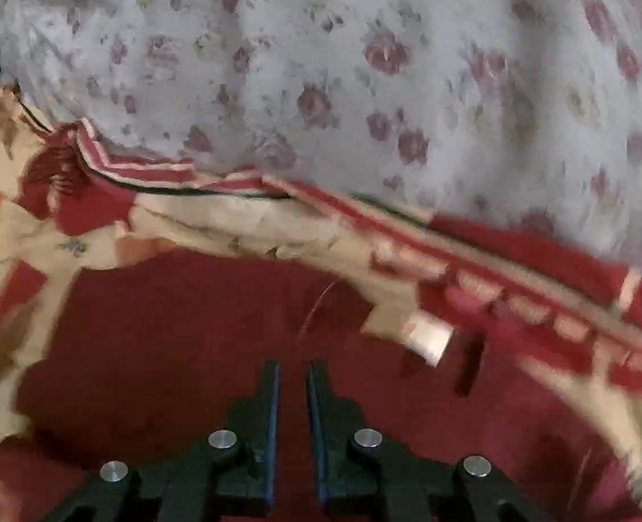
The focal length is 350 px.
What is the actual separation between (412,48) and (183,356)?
226 millimetres

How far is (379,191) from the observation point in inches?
8.84

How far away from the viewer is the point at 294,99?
213mm

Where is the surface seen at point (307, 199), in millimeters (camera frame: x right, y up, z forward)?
(-9, 42, 236)

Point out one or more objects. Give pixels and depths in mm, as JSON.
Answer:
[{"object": "red garment", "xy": [179, 331], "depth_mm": 204}]

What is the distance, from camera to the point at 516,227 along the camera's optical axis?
191mm

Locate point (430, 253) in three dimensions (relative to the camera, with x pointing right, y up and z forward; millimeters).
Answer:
(66, 5, 204)

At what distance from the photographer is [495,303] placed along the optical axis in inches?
7.45

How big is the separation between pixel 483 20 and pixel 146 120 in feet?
0.928

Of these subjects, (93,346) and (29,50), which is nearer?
(93,346)

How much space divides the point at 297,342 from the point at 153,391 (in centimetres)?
9.4

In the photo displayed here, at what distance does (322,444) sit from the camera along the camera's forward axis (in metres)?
0.074

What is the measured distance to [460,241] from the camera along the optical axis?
20.1cm

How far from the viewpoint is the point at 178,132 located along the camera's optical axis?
10.64 inches

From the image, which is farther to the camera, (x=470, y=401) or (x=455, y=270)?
(x=455, y=270)

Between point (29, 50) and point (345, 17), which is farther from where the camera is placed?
point (29, 50)

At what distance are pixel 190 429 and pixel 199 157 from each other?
21.3 centimetres

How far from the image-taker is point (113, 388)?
183 millimetres
